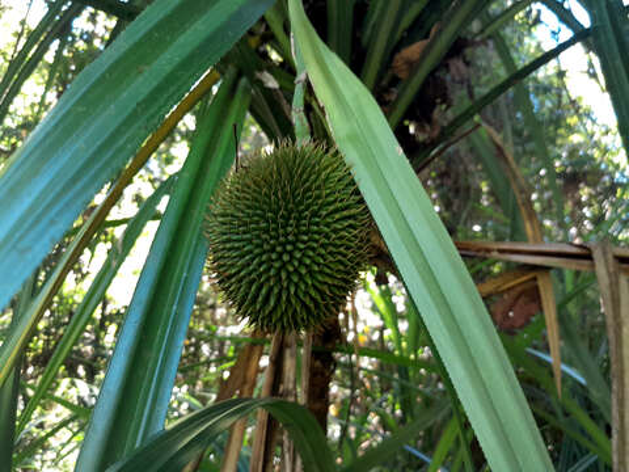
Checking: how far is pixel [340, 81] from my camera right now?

approximately 73.9 cm

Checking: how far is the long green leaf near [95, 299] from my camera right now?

approximately 106.1 cm

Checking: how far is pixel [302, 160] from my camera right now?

approximately 99.4 cm

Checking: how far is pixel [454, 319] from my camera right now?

approximately 64.0 cm

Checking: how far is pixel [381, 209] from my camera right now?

approximately 67.6 cm

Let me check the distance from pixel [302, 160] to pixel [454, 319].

approximately 41.2 cm

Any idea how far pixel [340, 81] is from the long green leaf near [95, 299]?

approximately 51.2 cm

